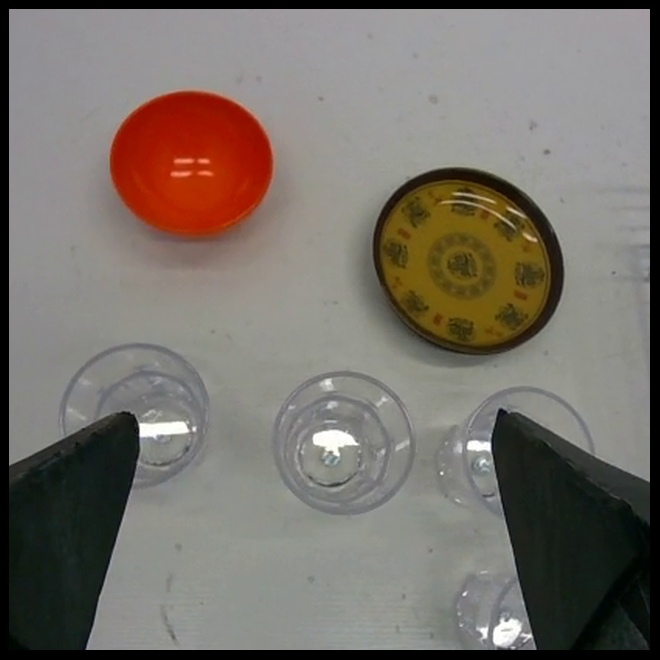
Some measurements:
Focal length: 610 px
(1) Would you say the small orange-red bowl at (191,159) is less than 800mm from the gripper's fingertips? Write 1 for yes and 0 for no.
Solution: 1
